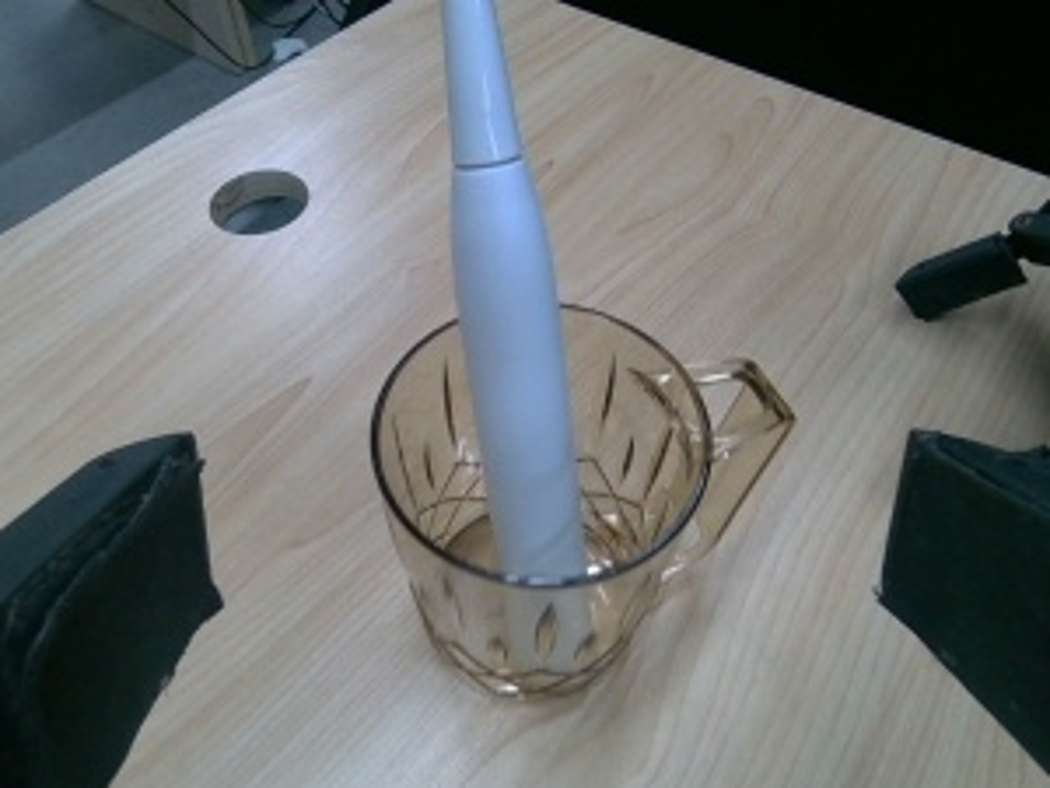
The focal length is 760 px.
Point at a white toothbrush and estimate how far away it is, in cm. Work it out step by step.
Location: (512, 351)
Opposite edges: (455, 298), (555, 284)
Apparent span = √((555 - 455)² + (298 - 284)²) = 101 px
True span ≈ 2.2 cm
Distance from the camera = focal length × true span / apparent span = 760 × 2.2 / 101 = 16.6 cm
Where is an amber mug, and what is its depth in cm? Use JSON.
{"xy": [631, 478], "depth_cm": 22.5}
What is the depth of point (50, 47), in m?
1.638
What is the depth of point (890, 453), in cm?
28.1
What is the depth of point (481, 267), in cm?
16.3
